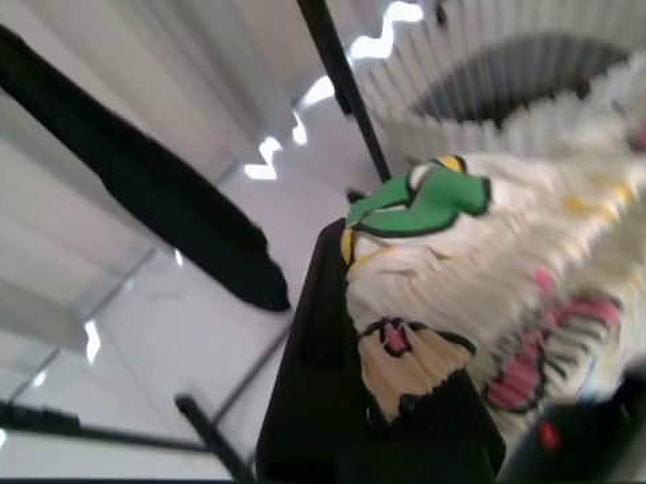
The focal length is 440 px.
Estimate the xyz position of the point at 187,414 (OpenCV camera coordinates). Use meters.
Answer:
(-0.335, 0.429, 1.068)

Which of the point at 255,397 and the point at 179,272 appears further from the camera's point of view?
the point at 179,272

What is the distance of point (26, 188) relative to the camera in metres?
1.048

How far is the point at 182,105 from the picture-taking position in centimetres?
123.7

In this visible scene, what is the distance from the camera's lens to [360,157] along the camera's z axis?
1311 mm

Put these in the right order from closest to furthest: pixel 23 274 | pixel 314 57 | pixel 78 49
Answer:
pixel 78 49 → pixel 23 274 → pixel 314 57

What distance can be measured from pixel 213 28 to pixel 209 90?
0.155m

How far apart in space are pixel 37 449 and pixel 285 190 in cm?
103.9

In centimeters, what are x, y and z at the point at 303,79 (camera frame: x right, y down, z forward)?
(-6.5, -54.2, 145.5)

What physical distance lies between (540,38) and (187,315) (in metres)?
1.103

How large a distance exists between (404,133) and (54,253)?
39.89 inches

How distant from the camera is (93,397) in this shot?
1.234 meters

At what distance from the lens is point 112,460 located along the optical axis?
1111 mm

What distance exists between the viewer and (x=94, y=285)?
1.334m

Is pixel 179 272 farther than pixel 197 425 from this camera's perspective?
Yes

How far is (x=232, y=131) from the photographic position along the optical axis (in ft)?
4.226

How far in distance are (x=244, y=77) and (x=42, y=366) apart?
3.559 ft

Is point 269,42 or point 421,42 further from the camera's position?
point 269,42

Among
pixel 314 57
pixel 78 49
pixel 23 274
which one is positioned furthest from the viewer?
pixel 314 57

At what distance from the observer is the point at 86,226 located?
1216mm

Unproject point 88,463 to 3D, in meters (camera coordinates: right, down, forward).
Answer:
(-0.624, 0.589, 1.131)

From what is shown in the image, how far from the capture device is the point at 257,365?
109.8 cm

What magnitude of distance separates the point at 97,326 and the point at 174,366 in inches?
13.92
